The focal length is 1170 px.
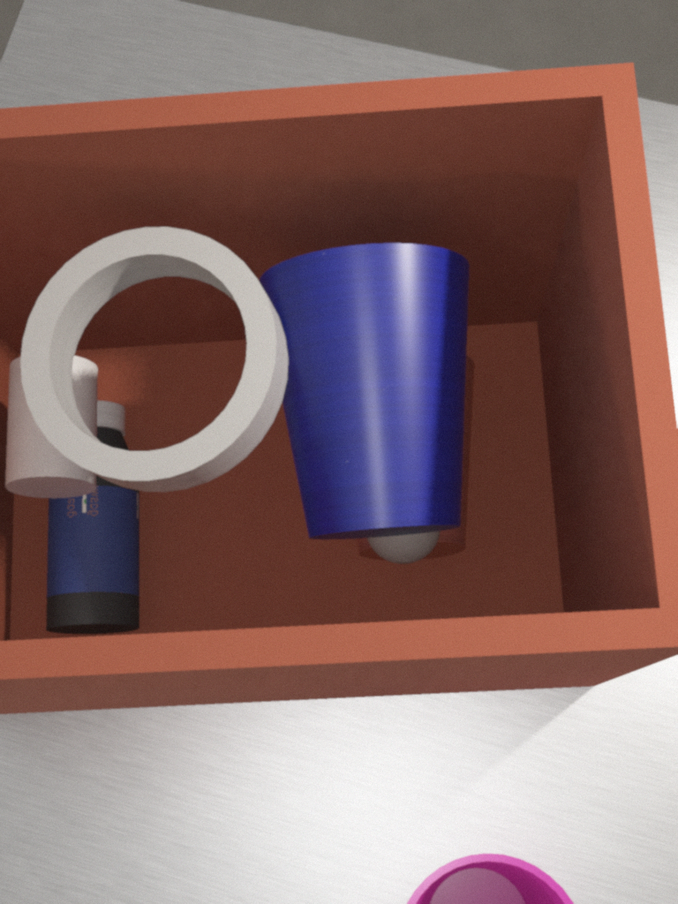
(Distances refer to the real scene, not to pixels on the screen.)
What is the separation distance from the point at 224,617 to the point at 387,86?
11.15 inches

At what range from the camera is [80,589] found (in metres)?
0.55

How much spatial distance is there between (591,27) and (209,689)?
51.56 inches

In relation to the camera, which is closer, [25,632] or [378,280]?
[378,280]

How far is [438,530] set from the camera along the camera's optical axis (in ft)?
1.55

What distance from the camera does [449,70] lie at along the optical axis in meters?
0.66

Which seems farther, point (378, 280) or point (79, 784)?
point (79, 784)

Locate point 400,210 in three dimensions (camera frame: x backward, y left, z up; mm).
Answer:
(-479, -25, 99)

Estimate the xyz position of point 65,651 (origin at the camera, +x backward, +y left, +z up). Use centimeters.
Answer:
(-36.4, 8.5, -6.2)

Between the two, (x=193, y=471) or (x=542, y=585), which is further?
(x=542, y=585)

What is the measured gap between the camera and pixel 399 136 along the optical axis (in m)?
0.42

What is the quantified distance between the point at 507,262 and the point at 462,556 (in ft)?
0.48

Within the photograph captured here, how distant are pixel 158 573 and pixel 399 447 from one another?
20.3 centimetres

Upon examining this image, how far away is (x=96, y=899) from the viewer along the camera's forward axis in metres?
0.56

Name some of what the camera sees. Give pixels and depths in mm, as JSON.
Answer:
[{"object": "bottle", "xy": [95, 550], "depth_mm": 550}]

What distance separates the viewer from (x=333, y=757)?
1.853 feet

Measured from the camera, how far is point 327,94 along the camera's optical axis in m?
0.41

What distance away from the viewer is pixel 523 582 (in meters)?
0.58
